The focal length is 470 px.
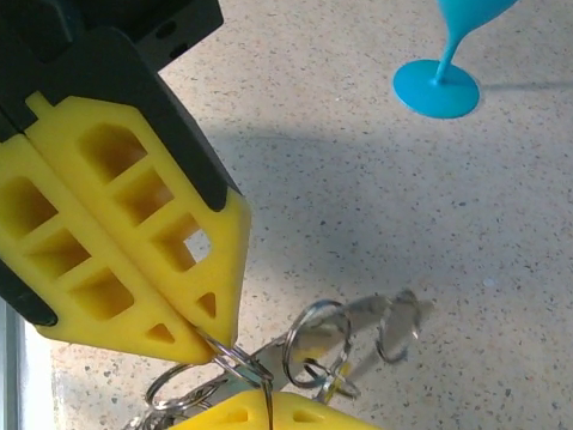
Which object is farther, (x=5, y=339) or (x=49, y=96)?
(x=5, y=339)

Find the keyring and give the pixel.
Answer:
(242,362)

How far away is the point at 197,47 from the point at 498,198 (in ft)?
0.967

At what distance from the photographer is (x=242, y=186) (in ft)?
1.150

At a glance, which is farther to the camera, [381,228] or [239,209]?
[381,228]

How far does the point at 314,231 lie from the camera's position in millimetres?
330

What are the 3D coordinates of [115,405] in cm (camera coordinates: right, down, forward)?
(-9.7, 10.8, 25.5)

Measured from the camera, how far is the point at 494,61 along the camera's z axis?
0.449m

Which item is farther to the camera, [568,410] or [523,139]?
[523,139]

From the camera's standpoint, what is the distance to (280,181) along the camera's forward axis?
35.5cm

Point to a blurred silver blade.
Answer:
[390,312]

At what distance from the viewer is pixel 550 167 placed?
0.376 metres

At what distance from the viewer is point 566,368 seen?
28.1 cm

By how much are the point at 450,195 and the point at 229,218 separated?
29.0cm

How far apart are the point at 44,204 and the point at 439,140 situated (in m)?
0.344

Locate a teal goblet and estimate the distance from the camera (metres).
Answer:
(456, 23), 0.357 metres

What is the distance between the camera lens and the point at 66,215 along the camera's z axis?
0.091 m

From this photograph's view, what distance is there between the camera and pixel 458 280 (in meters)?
0.313

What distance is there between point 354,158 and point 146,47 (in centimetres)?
25.9

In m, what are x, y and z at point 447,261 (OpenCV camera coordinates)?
(0.109, 0.032, 0.321)
